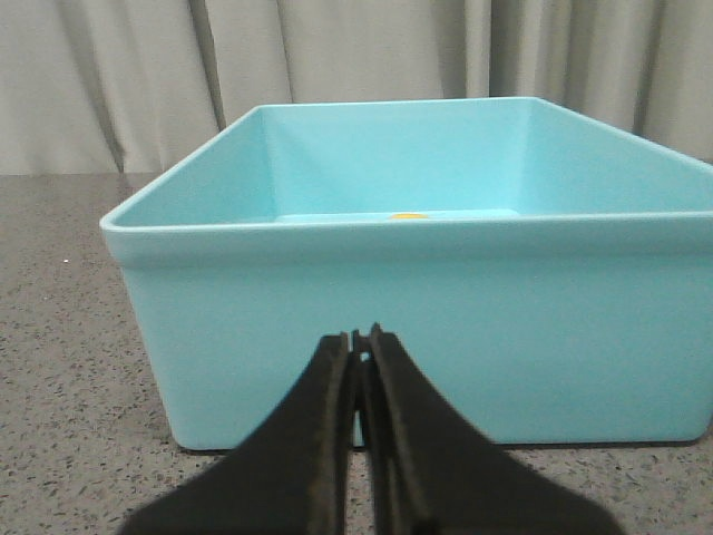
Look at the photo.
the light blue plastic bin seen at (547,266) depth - 186 mm
